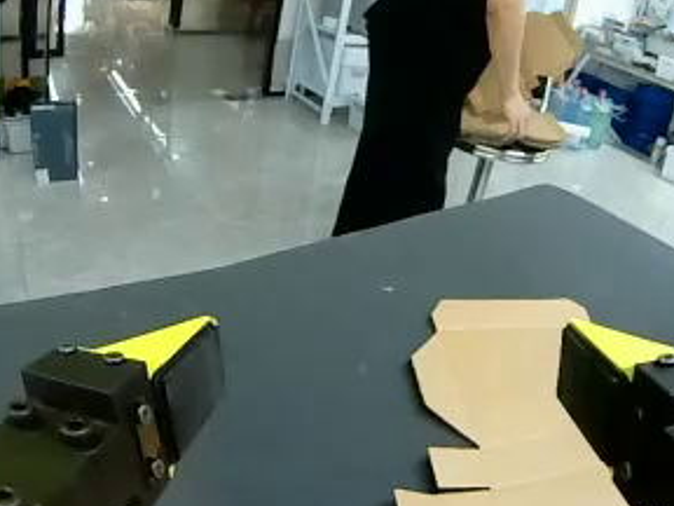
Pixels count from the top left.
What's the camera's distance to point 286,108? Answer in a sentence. From the lens, point 286,108 is about 321.6 cm away.
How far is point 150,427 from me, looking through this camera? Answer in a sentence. Point 150,427 sits 8.2 cm from the camera.
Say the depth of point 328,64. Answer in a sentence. From where the picture was taken, point 328,64 is about 299.4 cm away.
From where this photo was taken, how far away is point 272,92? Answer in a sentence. The camera sees point 272,92 at a depth of 343.5 cm.
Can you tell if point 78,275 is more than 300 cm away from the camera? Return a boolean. False
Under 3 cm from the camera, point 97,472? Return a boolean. False
